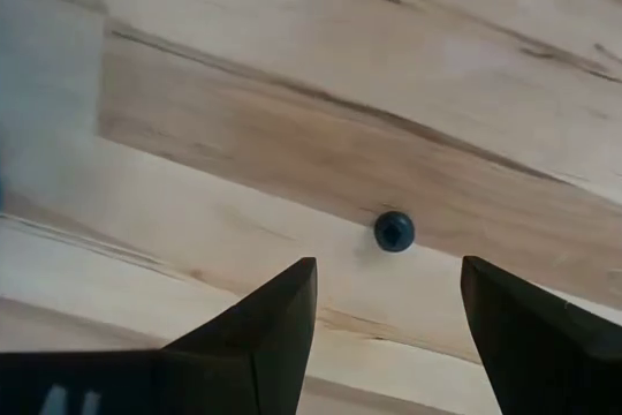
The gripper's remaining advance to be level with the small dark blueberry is 35 millimeters.
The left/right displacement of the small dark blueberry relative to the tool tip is 3 millimeters right.
